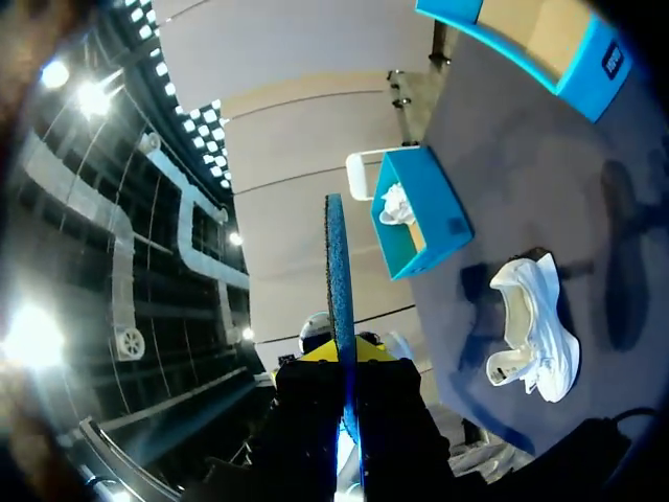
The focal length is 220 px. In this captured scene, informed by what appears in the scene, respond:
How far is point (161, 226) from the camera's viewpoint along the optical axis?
11.010 ft

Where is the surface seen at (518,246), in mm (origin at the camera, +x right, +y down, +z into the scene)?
(333, -21, 339)

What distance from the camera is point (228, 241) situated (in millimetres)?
5305

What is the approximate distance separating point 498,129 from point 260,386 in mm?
6835

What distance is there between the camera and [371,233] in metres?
2.060

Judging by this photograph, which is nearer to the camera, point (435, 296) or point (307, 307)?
point (435, 296)

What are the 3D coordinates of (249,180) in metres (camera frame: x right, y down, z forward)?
(-0.970, -0.744, 1.890)

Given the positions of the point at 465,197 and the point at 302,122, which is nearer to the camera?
the point at 465,197

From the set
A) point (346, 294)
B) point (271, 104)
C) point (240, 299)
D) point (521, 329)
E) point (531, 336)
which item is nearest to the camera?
point (346, 294)

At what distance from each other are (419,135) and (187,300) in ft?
17.119

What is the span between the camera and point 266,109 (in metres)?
1.717

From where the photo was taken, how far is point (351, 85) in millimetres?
1778

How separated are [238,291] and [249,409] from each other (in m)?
3.354

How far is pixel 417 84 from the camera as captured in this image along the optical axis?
151.4 centimetres

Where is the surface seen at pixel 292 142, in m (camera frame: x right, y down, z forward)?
(-0.551, -1.103, 1.872)

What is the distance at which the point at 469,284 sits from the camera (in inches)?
21.46

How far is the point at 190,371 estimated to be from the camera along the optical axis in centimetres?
332.3

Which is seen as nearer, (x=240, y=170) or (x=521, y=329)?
(x=521, y=329)

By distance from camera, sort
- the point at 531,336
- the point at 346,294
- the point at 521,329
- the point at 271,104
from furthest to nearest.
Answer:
1. the point at 271,104
2. the point at 521,329
3. the point at 531,336
4. the point at 346,294

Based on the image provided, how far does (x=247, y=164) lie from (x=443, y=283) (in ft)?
6.576

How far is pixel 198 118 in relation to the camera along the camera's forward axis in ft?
9.932

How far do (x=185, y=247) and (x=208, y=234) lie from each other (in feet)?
3.207

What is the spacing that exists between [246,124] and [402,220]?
1948 millimetres
